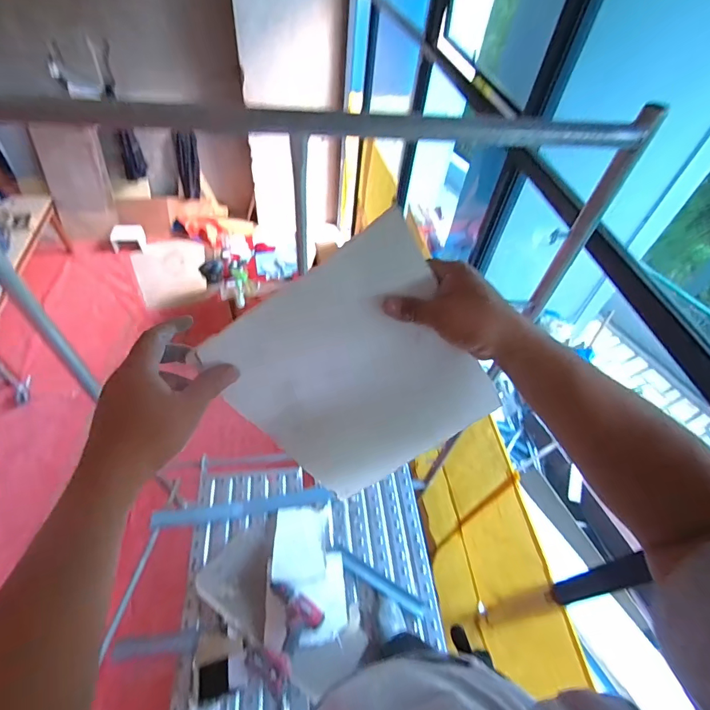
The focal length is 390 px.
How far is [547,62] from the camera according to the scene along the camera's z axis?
57.66 inches

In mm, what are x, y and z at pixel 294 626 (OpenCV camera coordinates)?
(-173, 773, 1121)

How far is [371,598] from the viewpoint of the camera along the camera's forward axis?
1.259 meters

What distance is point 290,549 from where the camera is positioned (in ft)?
4.199

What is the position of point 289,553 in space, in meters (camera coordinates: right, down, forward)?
(-0.211, 0.638, 1.268)

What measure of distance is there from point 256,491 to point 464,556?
1.601 m

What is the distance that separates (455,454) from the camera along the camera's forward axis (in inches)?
91.58

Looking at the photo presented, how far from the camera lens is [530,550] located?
1.717m

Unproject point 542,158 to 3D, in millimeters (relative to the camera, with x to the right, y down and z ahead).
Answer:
(730, -767, 1533)

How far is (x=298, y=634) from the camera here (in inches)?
43.36

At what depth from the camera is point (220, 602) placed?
1202 millimetres

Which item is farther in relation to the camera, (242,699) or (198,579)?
(198,579)

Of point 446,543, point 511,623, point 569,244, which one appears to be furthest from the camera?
point 446,543

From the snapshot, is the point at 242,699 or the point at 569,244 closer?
the point at 569,244

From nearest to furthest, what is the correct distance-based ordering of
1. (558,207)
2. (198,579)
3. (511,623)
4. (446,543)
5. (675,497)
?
(675,497) < (198,579) < (558,207) < (511,623) < (446,543)

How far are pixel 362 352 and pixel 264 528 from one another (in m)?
1.185

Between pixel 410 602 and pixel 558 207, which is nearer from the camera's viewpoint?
pixel 410 602

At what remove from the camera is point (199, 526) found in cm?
135.3

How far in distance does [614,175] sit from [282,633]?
138.5cm

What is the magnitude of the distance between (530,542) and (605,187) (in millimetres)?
1499

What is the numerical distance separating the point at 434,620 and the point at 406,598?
0.336ft

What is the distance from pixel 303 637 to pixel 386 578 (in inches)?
12.62

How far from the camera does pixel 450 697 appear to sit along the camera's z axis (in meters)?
0.329
